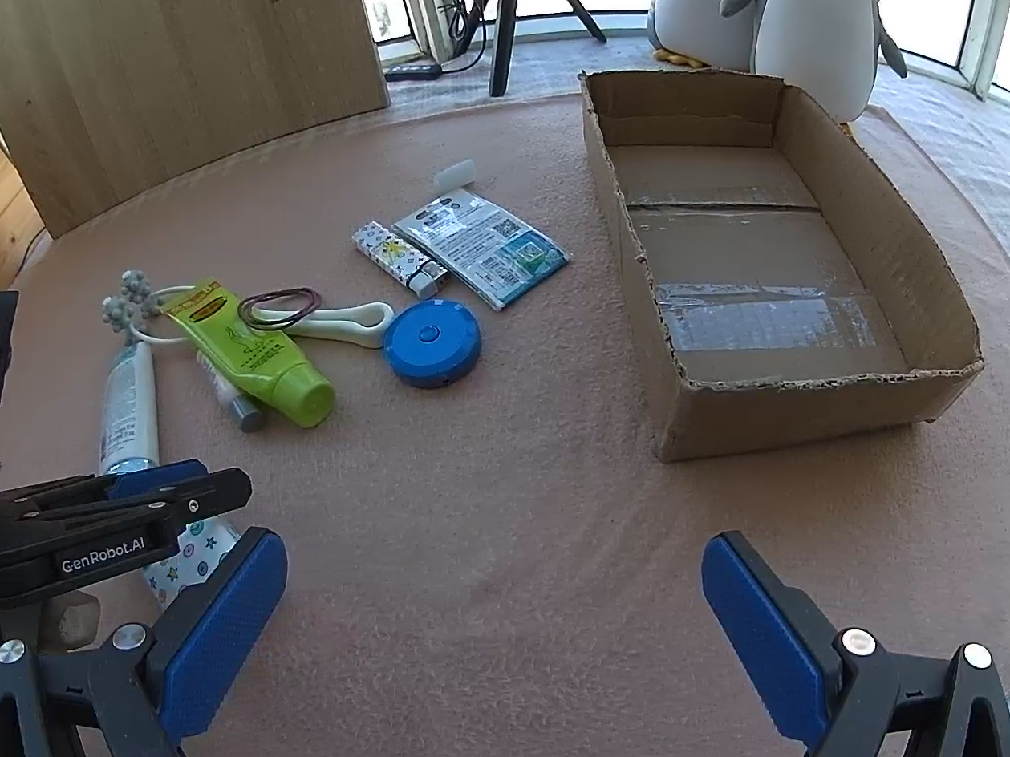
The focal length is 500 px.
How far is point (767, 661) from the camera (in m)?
0.07
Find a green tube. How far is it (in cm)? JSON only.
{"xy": [264, 363], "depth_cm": 24.2}
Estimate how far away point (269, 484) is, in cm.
23.0
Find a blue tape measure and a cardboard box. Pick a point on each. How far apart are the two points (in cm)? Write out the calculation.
Blue tape measure: pixel (433, 338), depth ≈ 24.5 cm
Cardboard box: pixel (794, 305), depth ≈ 23.3 cm
Offset in the image plane ≈ 19.6 cm
Depth offset = 24.5 - 23.3 = 1.2 cm
Total distance = √(offset in the image plane² + depth offset²) = √(19.6² + 1.2²) = 19.6 cm
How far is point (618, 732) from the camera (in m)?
0.15
